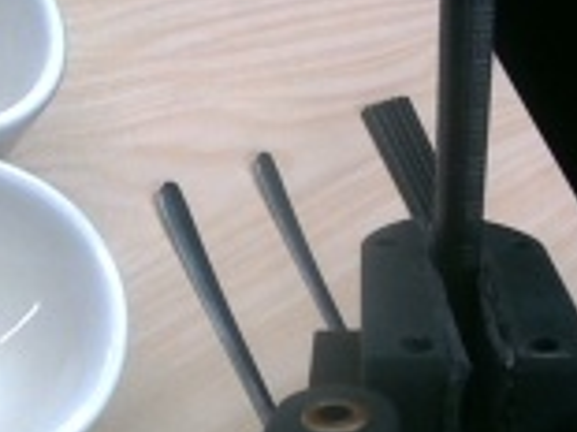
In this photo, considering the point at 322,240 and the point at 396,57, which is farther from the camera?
the point at 396,57

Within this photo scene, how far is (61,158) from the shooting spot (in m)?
0.258

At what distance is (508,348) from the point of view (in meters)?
0.077

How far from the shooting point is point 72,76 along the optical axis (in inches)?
10.79

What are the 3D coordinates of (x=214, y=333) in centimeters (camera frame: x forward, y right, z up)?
(26.4, -2.3, -3.8)

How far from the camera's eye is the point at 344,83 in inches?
14.17

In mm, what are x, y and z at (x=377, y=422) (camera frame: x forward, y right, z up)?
(70, 8, -18)

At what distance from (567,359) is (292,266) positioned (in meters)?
0.223

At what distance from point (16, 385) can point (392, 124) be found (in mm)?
216

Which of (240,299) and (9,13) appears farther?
(240,299)

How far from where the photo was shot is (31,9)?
0.628 ft

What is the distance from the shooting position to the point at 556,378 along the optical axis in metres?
0.074

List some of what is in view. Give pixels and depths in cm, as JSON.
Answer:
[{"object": "thin black rod", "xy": [467, 72], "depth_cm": 9.0}]

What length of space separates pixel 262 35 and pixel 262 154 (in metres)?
0.061

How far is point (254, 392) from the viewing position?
26.3 cm

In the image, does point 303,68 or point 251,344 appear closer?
point 251,344

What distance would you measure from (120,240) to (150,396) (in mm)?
50

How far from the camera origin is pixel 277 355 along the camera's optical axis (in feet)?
0.902
